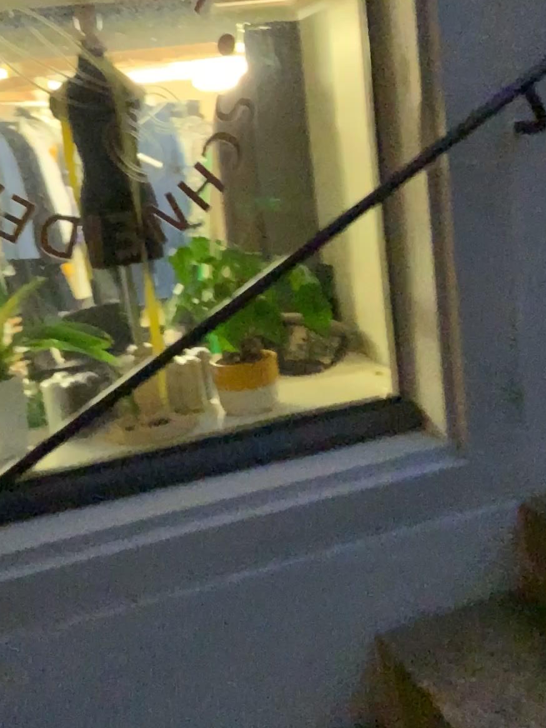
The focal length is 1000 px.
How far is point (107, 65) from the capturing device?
179 cm

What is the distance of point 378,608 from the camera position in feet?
6.00

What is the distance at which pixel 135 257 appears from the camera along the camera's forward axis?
1819 millimetres

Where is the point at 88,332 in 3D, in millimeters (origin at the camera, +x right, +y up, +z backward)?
(-365, 64, -1974)

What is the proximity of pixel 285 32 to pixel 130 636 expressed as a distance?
65.5 inches

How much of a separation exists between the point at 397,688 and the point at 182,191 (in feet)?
3.16

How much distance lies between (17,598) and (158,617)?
0.23 m

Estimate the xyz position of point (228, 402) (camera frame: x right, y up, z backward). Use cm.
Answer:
(-9, -8, -205)

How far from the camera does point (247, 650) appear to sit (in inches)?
69.3

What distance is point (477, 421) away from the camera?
1849mm

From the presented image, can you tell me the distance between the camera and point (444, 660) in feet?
5.70

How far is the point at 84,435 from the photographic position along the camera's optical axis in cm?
196

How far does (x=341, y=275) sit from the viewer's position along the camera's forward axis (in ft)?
7.62

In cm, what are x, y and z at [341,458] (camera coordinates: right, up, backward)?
(13, -17, -184)

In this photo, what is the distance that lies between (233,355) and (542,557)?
2.37 feet

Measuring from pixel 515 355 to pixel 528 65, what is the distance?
1.71 ft

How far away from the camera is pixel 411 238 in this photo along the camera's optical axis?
2.11 metres
